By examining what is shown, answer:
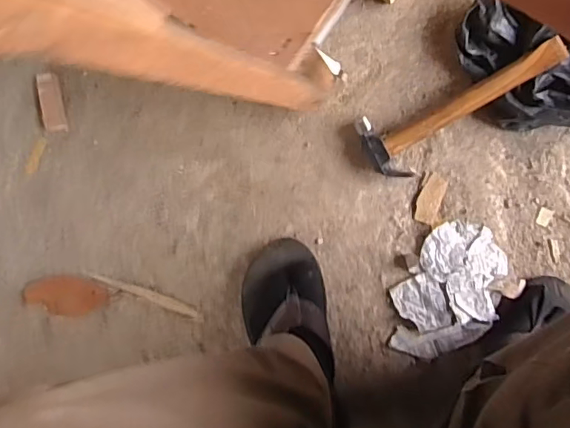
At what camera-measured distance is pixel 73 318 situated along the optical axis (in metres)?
0.771

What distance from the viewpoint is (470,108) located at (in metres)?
0.553

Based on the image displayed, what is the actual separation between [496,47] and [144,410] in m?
0.498

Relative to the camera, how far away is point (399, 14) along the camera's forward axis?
58.7 cm

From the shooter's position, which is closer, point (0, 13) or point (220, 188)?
point (0, 13)

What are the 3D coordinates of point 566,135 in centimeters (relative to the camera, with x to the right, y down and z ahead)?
(33.7, -9.3, 56.9)

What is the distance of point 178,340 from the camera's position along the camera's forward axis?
2.423 feet

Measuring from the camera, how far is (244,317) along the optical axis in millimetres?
689

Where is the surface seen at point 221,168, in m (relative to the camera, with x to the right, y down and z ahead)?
(-0.082, -0.064, 0.682)

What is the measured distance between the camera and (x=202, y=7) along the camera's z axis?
0.423 m

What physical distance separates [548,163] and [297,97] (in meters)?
0.357

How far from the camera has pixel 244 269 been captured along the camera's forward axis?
68.9cm

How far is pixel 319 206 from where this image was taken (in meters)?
0.649

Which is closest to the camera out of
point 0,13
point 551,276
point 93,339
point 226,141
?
point 0,13

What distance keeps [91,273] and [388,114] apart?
463 mm

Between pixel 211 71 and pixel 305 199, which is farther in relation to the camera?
pixel 305 199

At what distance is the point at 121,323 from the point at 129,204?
0.166 m

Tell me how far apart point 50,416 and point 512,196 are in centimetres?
50.6

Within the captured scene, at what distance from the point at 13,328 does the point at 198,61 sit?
696mm

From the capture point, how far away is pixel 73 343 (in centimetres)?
77.6

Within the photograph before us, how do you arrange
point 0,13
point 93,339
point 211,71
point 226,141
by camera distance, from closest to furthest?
point 0,13 < point 211,71 < point 226,141 < point 93,339

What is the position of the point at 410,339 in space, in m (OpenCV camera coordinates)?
(0.158, 0.152, 0.645)

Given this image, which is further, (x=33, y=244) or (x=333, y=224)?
(x=33, y=244)
